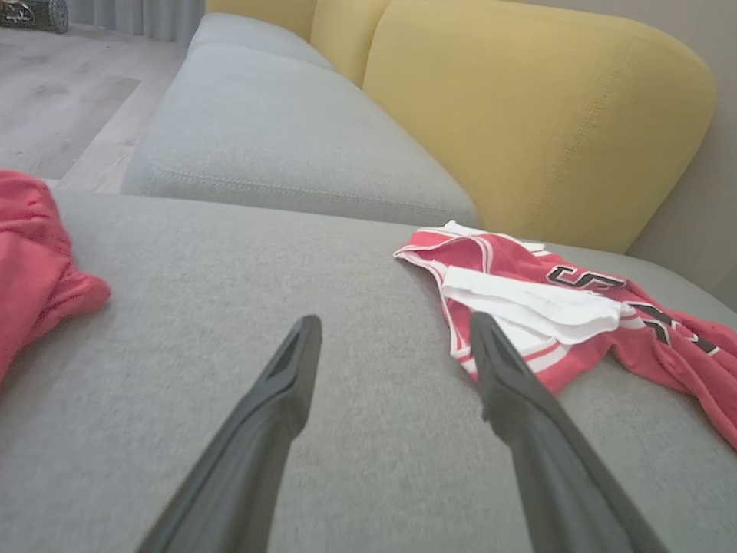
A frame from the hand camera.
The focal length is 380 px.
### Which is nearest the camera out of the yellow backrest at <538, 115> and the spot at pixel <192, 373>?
the spot at pixel <192, 373>

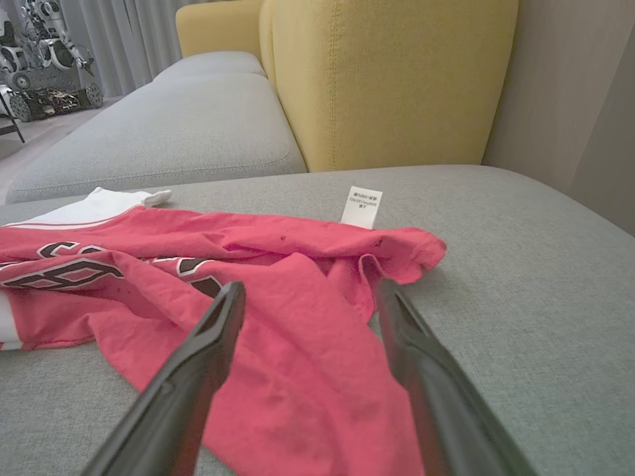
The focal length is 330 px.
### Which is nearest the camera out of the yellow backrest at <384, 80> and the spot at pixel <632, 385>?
the spot at pixel <632, 385>

